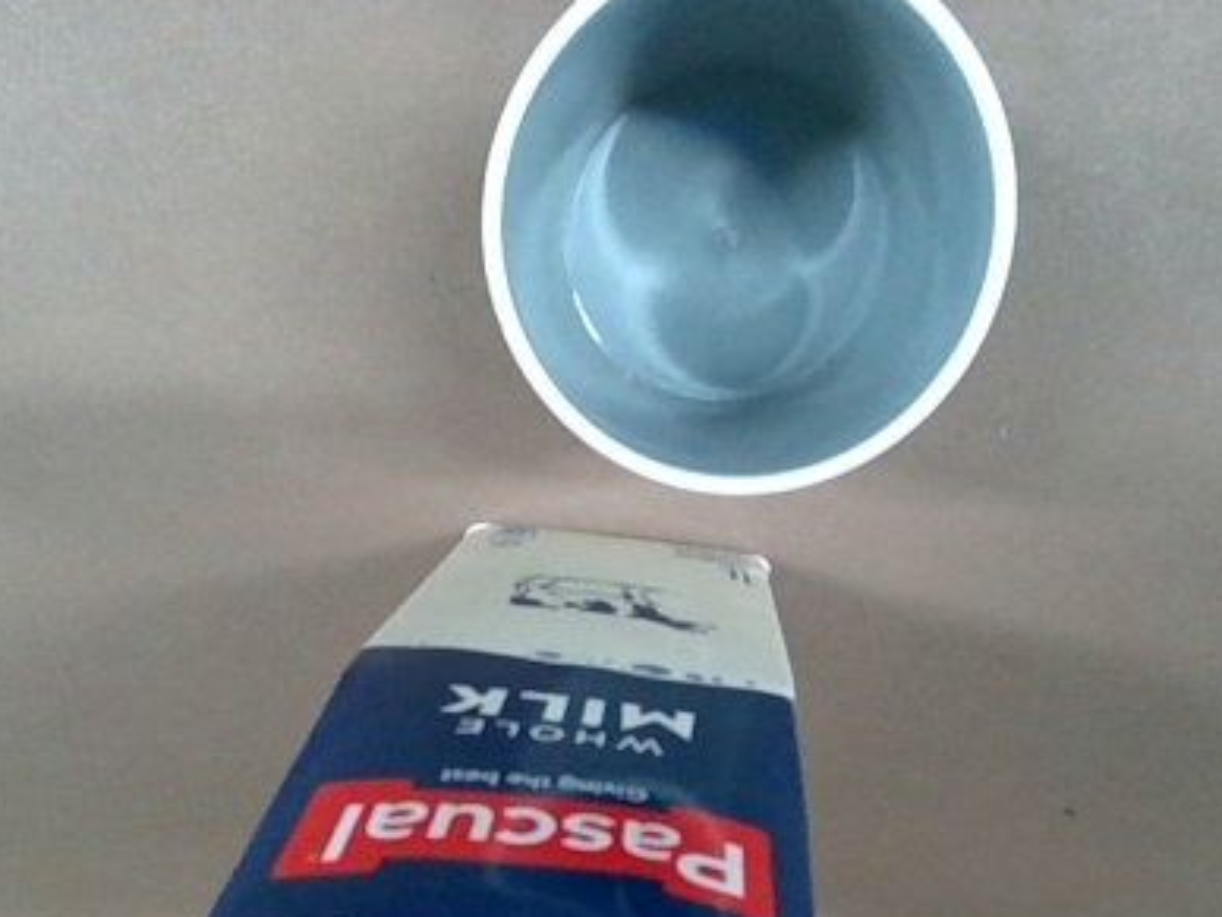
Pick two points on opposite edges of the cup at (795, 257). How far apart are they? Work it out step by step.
Actual size ≈ 7.9 cm
Edges: (563, 14), (935, 404)
Size in the image = sqrt((935 - 563)^2 + (404 - 14)^2) = 539 px
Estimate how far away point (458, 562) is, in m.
0.26
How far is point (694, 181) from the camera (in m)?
0.27
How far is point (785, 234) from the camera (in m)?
0.27
